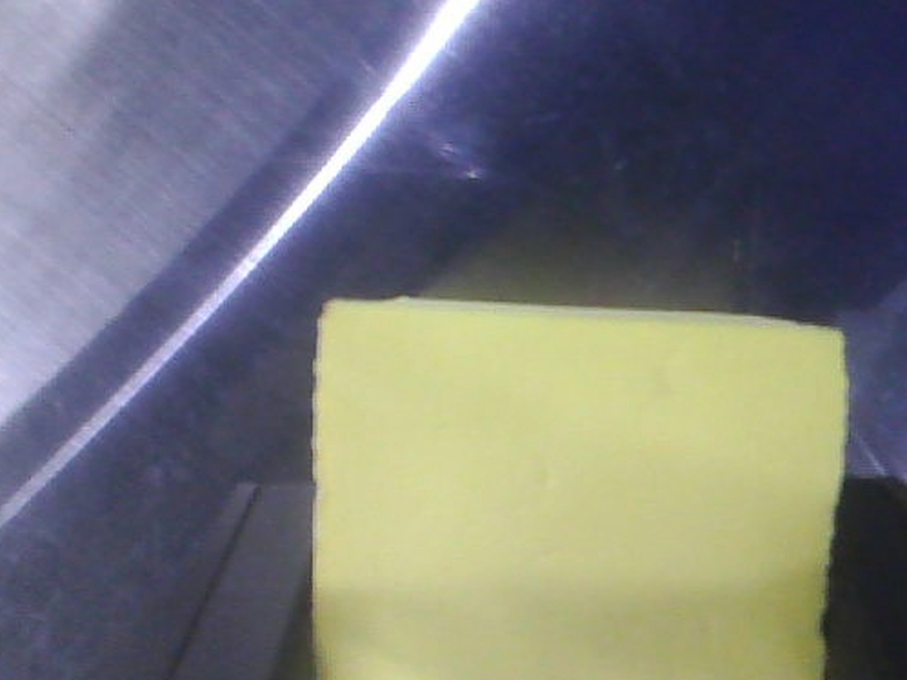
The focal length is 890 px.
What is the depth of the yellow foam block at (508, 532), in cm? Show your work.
True size: about 5.3 cm
Endpoints: (313, 531), (831, 534)
Apparent size = sqrt((831 - 313)^2 + (534 - 531)^2) = 518 px
Depth = focal length * true size / apparent size = 890 * 5.3 / 518 = 9.1 cm
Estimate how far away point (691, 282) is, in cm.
16.7
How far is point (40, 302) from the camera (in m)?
0.159
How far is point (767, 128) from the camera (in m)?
0.168
